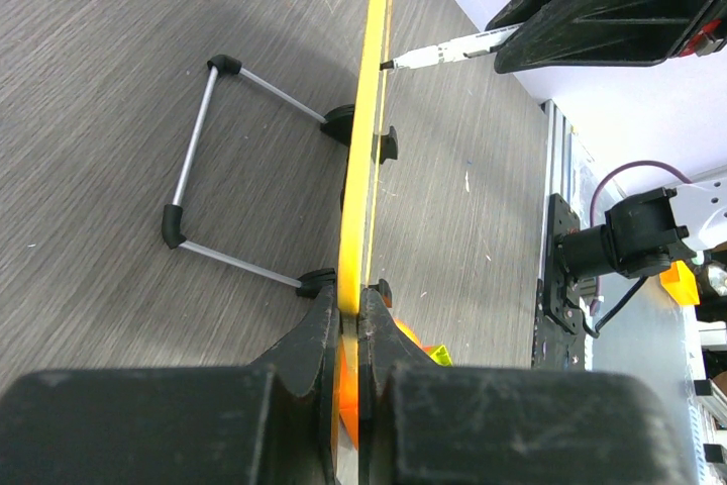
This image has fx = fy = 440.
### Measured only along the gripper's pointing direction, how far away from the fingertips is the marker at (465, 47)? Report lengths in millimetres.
about 115 mm

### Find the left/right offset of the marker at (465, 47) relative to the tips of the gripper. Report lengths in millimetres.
54 mm right

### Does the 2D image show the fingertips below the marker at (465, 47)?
yes

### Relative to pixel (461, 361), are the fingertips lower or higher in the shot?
higher

